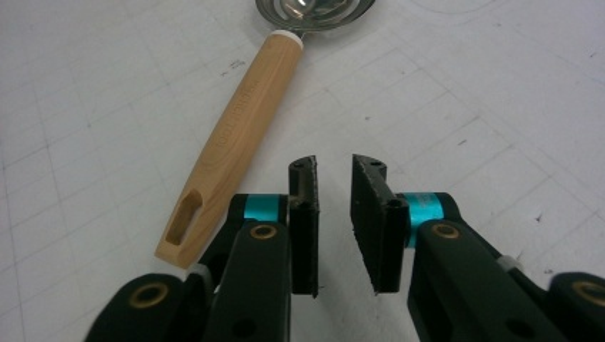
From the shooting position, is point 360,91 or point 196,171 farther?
point 360,91

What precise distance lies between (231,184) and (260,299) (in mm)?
81

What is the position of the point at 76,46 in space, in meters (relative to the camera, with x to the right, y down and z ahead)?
(-0.148, -0.082, 0.201)

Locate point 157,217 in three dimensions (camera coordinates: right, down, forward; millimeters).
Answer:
(-63, 20, 135)

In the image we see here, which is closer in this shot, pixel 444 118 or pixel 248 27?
pixel 444 118

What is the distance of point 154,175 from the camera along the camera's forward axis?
0.479ft

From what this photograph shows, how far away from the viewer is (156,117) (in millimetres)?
164

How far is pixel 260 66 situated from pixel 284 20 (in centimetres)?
5.0

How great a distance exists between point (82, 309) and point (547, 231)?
0.179 meters

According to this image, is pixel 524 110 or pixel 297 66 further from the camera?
pixel 297 66

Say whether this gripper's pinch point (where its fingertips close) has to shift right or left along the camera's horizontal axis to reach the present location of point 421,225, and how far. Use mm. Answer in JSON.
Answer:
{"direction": "right", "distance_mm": 18}

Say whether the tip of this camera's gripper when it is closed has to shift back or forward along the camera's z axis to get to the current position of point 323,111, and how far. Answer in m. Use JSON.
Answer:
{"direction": "forward", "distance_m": 0.040}

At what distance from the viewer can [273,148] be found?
0.145 m

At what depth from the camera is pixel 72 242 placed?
0.134 metres

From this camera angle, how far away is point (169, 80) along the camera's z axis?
17.6 cm

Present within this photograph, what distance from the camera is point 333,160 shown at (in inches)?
5.46

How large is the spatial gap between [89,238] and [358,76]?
148 mm

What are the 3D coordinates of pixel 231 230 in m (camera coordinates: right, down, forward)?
(-0.017, 0.015, 0.077)

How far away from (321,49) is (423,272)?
0.142 m

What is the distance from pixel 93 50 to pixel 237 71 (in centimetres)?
10.3

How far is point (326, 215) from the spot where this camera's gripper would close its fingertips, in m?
0.019

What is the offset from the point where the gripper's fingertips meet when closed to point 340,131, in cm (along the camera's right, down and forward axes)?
(0.9, -2.5, 3.3)

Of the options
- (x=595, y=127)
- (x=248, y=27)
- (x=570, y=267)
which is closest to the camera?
(x=570, y=267)

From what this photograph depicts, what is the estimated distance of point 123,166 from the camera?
0.498 ft

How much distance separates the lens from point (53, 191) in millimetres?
149

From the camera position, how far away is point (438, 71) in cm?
15.7

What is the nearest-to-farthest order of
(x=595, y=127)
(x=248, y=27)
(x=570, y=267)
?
(x=570, y=267) < (x=595, y=127) < (x=248, y=27)
